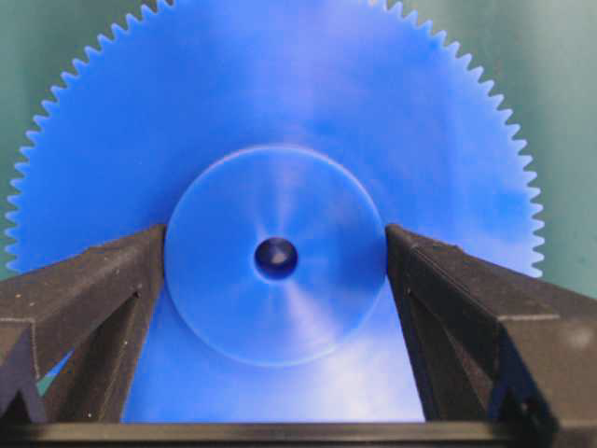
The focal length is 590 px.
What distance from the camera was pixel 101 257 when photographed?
0.135 meters

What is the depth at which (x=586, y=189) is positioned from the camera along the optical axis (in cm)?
23.3

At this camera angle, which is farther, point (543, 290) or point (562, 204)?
point (562, 204)

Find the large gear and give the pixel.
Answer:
(281, 178)

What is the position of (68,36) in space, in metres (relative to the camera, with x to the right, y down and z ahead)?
(-0.096, -0.080, 0.258)

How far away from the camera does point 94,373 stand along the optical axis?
0.429 feet

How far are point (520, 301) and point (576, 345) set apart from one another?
0.014m

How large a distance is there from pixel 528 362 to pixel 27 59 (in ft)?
0.811

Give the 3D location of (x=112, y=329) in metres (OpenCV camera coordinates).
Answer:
(-0.041, 0.026, 0.140)

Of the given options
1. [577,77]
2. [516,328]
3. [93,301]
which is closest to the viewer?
[516,328]

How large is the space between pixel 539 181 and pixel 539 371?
163 millimetres

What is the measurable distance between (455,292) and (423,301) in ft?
0.074

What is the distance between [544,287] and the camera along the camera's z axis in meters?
0.112

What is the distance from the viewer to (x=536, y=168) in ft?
0.769

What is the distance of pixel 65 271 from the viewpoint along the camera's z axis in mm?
124

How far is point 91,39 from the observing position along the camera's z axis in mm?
256

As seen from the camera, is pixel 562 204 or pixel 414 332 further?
pixel 562 204

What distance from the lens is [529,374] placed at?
0.090 m
